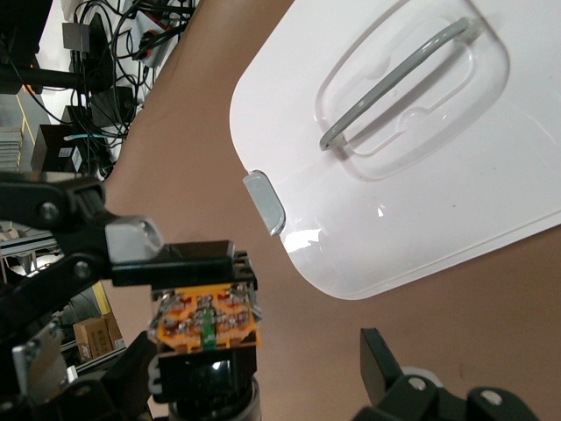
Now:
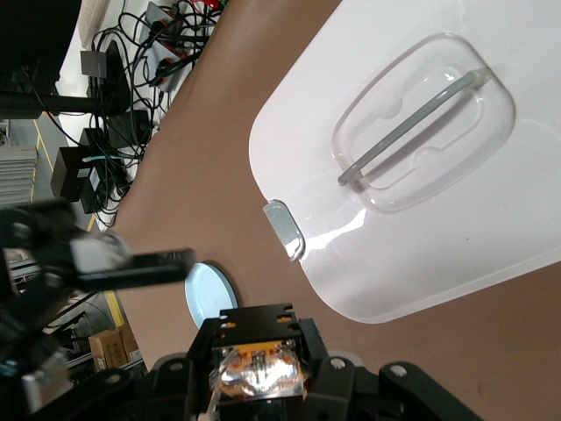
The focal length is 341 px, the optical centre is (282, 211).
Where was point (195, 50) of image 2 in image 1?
[181, 22]
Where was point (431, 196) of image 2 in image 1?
[417, 161]
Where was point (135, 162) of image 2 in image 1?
[119, 142]
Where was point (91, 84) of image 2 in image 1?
[73, 59]
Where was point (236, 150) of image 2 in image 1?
[221, 127]
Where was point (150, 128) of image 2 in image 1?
[134, 106]
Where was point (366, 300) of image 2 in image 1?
[347, 275]
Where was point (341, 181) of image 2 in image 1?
[322, 145]
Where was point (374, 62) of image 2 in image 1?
[362, 17]
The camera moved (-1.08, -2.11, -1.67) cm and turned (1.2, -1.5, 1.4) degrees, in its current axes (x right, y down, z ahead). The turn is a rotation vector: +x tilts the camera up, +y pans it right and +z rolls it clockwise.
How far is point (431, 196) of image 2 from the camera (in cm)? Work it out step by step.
Match in image 1: (417, 161)
Lens distortion: small
Without the rotation = (417, 161) rotated by (-1.2, 1.5, -1.4) degrees = (426, 164)
Parallax in y = 164 − 196 = -32 px
Pixels from centre = 164 − 211 = -47 px
Depth = (focal length × move down − pixels from centre × move ahead) / parallax = (341 × (-2.11) − (-47) × (-1.67)) / (-32) = (-719.51 − 78.49) / (-32) = -798 / (-32) = 24.9 cm
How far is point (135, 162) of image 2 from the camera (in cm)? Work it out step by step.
Match in image 1: (119, 142)
Lens distortion: small
Without the rotation = (119, 142) rotated by (-1.2, 1.5, -1.4) degrees = (129, 154)
Parallax in y = 154 − 162 = -8 px, too small to triangulate
Estimated depth ≈ 93.8 cm
